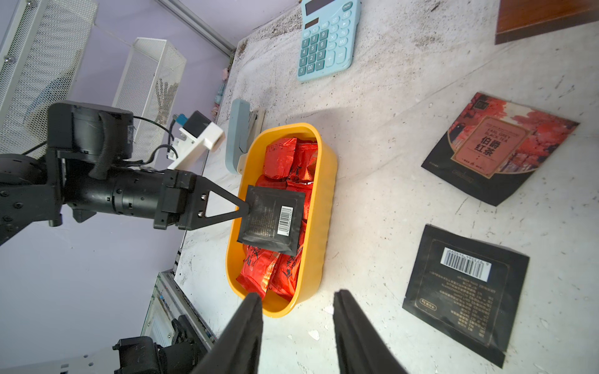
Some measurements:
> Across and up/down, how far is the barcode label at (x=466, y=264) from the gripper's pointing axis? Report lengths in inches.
It's 6.4in to the right and 2.6in down in the gripper's frame.
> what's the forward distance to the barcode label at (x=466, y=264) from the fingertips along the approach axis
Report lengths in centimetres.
8.5cm along the approach axis.
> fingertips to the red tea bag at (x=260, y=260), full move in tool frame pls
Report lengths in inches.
In the end effector's own frame, reaching the red tea bag at (x=260, y=260) takes a move of 2.0in to the left, 5.5in down and 6.3in forward.
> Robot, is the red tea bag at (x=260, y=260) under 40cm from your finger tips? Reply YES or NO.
YES
